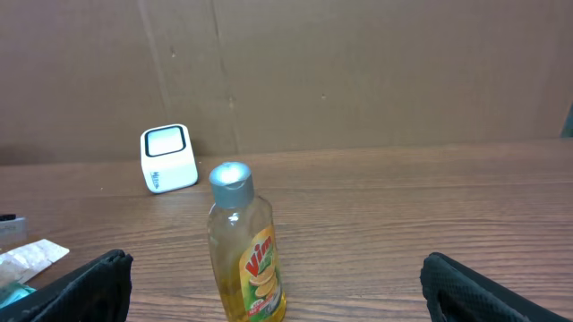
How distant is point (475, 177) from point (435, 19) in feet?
0.92

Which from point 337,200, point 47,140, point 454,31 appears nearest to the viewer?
point 337,200

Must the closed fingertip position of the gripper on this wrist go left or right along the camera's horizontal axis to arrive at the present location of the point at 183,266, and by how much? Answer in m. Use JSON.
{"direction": "left", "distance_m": 0.123}

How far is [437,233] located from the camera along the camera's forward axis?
0.36 m

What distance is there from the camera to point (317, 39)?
0.54m

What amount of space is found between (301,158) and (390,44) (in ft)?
0.90

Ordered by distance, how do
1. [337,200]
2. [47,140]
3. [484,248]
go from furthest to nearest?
[47,140], [337,200], [484,248]

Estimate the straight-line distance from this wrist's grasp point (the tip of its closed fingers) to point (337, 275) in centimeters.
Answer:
25.2

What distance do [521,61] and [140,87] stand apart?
2.432 ft

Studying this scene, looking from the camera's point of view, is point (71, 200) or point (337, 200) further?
point (71, 200)

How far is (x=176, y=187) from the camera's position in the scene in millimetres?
530

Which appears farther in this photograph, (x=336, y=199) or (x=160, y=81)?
(x=160, y=81)

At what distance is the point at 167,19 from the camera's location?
548mm

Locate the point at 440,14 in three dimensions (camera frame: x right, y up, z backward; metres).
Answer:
(0.270, 0.251, -0.498)

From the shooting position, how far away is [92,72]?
2.013 feet

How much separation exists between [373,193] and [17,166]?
862 mm

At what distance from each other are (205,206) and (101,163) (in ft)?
1.25

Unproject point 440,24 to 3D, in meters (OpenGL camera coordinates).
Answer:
(0.275, 0.237, -0.505)

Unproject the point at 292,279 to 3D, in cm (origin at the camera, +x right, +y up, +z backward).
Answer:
(0.9, -13.3, -32.2)

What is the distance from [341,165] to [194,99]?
335 millimetres

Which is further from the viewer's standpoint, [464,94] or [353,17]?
[464,94]

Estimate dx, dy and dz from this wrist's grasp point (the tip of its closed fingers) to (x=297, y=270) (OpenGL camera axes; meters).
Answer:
(0.016, -0.093, -0.239)

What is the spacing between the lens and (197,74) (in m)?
0.59

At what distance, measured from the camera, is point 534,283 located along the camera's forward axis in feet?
0.95

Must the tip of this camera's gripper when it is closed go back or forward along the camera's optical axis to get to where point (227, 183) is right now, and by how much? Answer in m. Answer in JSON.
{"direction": "forward", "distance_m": 0.113}

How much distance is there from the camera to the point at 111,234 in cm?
42.9

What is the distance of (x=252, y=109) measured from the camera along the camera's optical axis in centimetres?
61.1
